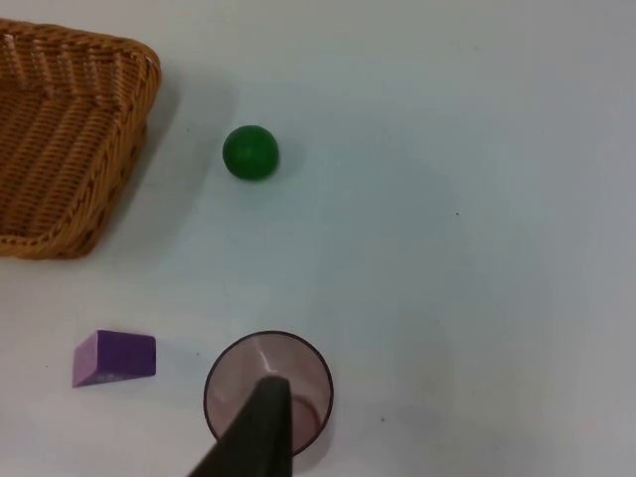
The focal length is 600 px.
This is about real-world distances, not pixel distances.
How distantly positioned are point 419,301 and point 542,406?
0.11 m

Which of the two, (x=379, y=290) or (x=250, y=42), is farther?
(x=250, y=42)

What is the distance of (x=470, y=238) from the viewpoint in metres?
0.46

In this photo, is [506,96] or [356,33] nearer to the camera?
[506,96]

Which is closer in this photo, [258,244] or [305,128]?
[258,244]

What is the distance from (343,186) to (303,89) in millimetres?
110

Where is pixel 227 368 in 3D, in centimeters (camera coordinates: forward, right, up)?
(33.7, -5.0, -6.3)

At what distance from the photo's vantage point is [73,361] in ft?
1.43

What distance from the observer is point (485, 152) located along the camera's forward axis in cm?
49.9

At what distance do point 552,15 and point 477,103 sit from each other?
0.13 meters

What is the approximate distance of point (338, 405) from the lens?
0.41 metres

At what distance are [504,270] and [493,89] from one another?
175 millimetres

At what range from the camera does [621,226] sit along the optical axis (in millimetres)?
460

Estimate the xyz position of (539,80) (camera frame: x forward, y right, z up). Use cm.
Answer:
(53.0, 19.2, 15.2)

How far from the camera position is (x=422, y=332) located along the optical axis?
43.1cm

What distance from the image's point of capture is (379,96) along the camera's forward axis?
53.3cm

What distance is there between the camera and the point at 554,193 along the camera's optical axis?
477mm
